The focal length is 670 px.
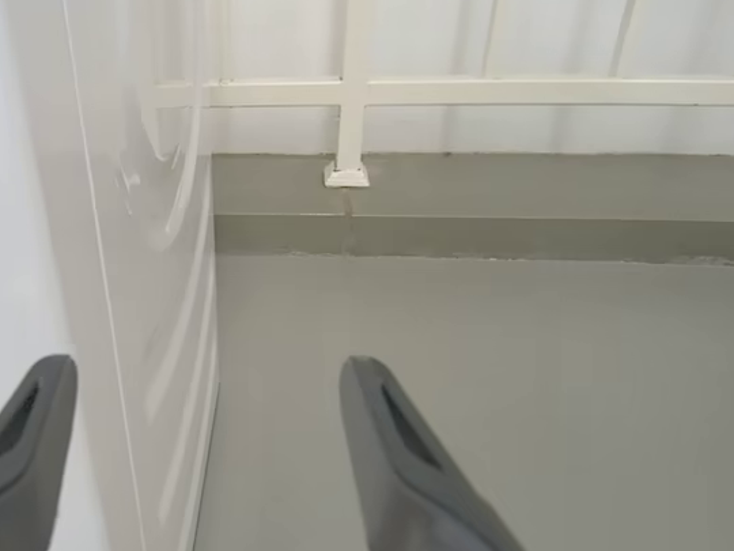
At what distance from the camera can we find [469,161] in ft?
4.512

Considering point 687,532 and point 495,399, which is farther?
point 495,399

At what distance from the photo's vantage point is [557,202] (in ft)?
4.027

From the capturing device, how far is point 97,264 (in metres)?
0.269

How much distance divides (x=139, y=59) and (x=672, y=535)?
26.38 inches

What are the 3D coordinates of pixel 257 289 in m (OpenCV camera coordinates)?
(-0.173, 0.021, 1.058)

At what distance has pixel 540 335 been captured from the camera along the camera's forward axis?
101.0 cm

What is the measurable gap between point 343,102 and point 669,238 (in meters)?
0.559

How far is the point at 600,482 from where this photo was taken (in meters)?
0.777

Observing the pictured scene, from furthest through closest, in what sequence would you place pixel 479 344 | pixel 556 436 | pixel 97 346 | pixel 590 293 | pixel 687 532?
pixel 590 293, pixel 479 344, pixel 556 436, pixel 687 532, pixel 97 346

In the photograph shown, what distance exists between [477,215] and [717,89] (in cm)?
42.6

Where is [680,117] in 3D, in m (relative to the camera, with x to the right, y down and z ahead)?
(0.551, -0.283, 1.410)

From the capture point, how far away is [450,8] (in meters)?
1.223

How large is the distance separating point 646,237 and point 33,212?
1120 millimetres

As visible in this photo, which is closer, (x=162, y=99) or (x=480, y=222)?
(x=162, y=99)

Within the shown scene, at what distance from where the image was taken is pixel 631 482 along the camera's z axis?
2.570 ft

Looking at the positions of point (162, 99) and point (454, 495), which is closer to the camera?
point (454, 495)

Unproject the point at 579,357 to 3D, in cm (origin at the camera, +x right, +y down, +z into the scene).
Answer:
(27.1, 11.1, 97.7)

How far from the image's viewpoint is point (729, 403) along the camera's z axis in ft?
3.018

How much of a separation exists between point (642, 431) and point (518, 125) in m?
0.709

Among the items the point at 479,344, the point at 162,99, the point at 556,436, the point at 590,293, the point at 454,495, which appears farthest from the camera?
the point at 590,293

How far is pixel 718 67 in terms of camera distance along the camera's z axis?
1294 millimetres

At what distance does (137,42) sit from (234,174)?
939 millimetres
